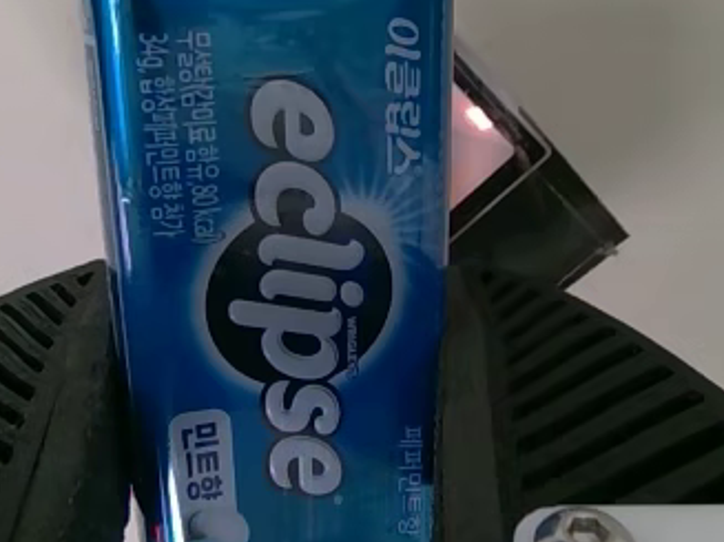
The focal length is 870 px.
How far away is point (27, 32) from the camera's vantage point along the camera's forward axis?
0.146 metres

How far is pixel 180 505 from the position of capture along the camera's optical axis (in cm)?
10.1

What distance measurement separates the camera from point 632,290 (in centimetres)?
15.6

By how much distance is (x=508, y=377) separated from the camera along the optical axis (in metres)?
0.094

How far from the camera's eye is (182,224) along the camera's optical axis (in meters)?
0.092

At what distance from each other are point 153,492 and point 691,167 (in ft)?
0.336

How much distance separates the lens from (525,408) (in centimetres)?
8.9

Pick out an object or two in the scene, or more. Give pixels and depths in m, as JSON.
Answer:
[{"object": "blue box", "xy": [306, 56], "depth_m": 0.089}]

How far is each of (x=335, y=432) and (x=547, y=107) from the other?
0.072 meters

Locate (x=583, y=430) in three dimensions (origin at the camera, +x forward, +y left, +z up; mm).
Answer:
(84, -21, -15)

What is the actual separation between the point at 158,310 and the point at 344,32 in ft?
0.117

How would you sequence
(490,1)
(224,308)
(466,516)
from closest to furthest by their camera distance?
(466,516)
(224,308)
(490,1)

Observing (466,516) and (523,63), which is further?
(523,63)

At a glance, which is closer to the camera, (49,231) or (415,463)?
(415,463)

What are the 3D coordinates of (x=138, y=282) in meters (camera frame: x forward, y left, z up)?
(0.093, 0.024, -0.001)

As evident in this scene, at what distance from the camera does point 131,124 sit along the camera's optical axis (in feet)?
0.288

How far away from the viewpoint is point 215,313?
0.312 feet

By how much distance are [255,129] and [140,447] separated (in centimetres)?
3.9
